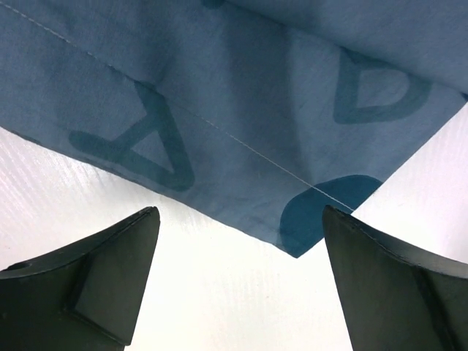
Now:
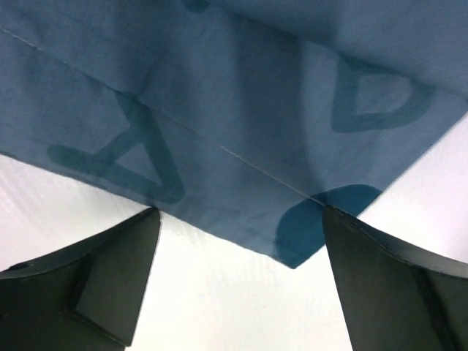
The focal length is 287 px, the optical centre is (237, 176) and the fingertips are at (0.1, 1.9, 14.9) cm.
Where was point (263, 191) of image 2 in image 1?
[269, 180]
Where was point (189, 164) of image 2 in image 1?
[199, 153]
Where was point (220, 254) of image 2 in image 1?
[226, 241]
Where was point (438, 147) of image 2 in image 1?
[435, 139]
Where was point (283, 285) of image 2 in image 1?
[286, 275]
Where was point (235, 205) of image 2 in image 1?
[242, 193]
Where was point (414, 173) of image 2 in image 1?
[412, 165]
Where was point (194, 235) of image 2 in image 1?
[202, 222]
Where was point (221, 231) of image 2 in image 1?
[228, 218]
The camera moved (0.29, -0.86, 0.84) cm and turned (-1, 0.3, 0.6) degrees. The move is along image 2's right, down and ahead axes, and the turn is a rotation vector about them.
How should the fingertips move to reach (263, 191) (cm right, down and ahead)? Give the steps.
In image 1: (269, 180)
Lens distortion: small
Without the rotation = (269, 180) rotated by (1, -0.3, -0.6) degrees = (267, 175)
Disparity in y = 175 - 191 = -16 px
Pixels from centre = 175 - 176 = -1 px
Depth = (focal length × move down - pixels from centre × move ahead) / disparity = (287 × (-0.86) - (-1) × 0.84) / (-16) = (-246.82 - (-0.84)) / (-16) = -245.98 / (-16) = 15.4 cm
Right of the camera = (x - centre x) × depth / focal length = (263 - 237) × 15.4 / 287 = 1.4 cm
Down from the camera = (y - centre y) × depth / focal length = (191 - 176) × 15.4 / 287 = 0.8 cm
Offset = (right, down, depth) - fingertips = (1.4, 0.8, 15.4) - (0.1, 1.9, 14.9) = (1.3, -1.1, 0.5) cm
Is that point where the fingertips would close? maybe
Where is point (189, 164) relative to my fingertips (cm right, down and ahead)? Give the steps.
In image 1: (199, 153)
Lens distortion: small
Without the rotation = (199, 153) rotated by (1, -0.3, -0.6) degrees = (197, 148)
Disparity in y = 148 - 164 = -16 px
Pixels from centre = 148 - 176 = -28 px
Depth = (focal length × move down - pixels from centre × move ahead) / disparity = (287 × (-0.86) - (-28) × 0.84) / (-16) = (-246.82 - (-23.52)) / (-16) = -223.3 / (-16) = 14.0 cm
Right of the camera = (x - centre x) × depth / focal length = (189 - 237) × 14.0 / 287 = -2.3 cm
Down from the camera = (y - centre y) × depth / focal length = (164 - 176) × 14.0 / 287 = -0.6 cm
Offset = (right, down, depth) - fingertips = (-2.3, -0.6, 14.0) - (0.1, 1.9, 14.9) = (-2.4, -2.5, -0.9) cm
Is that point where the fingertips would close? no
